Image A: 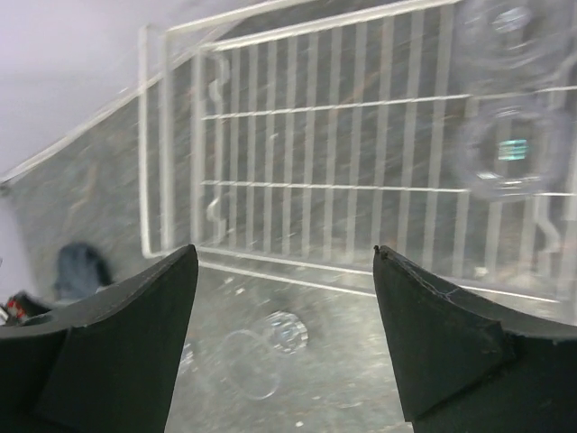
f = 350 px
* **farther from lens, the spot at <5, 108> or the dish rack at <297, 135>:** The spot at <5, 108>
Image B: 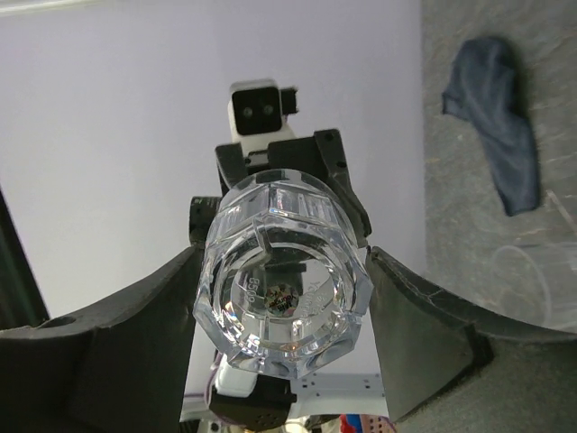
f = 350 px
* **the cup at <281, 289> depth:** 5.3 inches
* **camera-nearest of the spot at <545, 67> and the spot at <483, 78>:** The spot at <545, 67>
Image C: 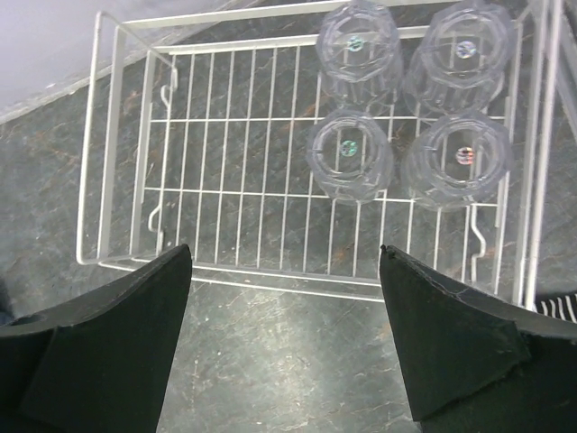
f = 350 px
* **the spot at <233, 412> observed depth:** 17.8 inches
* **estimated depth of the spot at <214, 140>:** 18.2 inches
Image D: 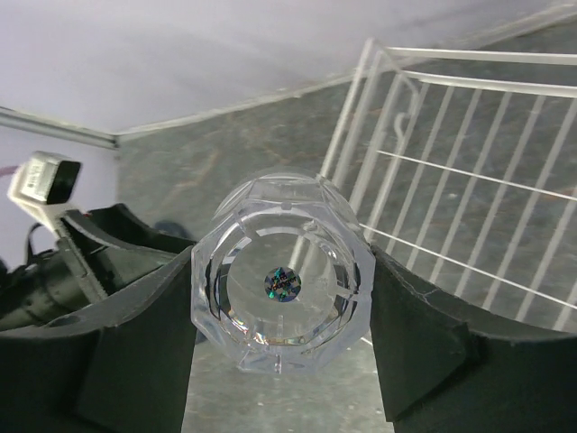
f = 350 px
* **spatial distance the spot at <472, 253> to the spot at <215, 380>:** 17.7 inches
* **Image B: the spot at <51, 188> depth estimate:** 30.3 inches
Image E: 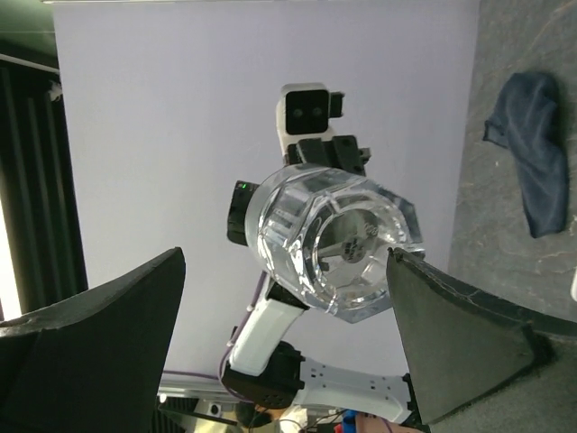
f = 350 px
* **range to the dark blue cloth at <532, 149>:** 18.1 inches
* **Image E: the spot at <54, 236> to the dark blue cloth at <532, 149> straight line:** 101.3 inches
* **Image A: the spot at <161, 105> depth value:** 21.9 inches
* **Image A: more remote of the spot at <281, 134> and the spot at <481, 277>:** The spot at <281, 134>
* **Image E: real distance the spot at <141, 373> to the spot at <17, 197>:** 94.0 inches
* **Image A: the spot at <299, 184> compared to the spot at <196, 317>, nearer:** The spot at <299, 184>
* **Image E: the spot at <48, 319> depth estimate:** 3.0 inches
